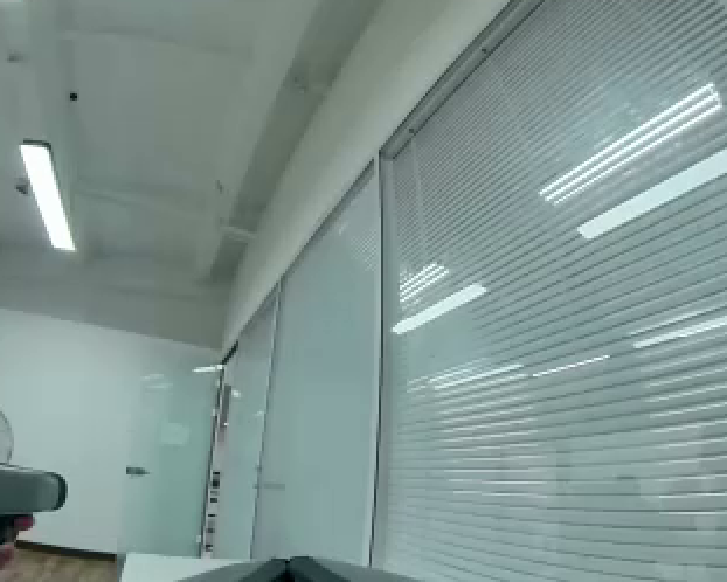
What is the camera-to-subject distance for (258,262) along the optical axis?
7.322 ft

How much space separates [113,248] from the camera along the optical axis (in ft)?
8.36

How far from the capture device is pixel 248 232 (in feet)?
8.33

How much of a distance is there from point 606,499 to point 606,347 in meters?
0.18

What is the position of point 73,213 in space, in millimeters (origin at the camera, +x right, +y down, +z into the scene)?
(-2100, -696, 2158)

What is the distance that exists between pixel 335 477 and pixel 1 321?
329.6 cm

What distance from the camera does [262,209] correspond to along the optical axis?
2.38m

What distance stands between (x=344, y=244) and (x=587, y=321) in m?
0.90

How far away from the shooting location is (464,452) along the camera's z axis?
542 millimetres

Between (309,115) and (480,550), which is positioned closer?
(480,550)

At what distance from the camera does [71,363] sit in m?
2.33

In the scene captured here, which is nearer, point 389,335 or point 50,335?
point 389,335

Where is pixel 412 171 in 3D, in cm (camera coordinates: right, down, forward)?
(13.6, -32.6, 99.2)

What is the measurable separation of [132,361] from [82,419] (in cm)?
66.4

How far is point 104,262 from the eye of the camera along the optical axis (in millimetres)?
2735

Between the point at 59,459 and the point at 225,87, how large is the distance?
2.89m

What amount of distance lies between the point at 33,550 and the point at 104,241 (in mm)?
2667

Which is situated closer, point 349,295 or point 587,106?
point 587,106

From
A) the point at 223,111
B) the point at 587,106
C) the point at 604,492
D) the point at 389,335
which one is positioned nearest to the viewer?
the point at 604,492

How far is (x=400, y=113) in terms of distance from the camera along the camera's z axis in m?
1.09

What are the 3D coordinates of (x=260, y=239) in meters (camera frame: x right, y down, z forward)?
(-0.675, -0.360, 2.336)

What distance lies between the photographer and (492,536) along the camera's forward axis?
0.43 metres

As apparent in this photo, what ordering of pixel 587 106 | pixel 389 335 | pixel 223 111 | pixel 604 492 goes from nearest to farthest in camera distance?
1. pixel 604 492
2. pixel 587 106
3. pixel 389 335
4. pixel 223 111
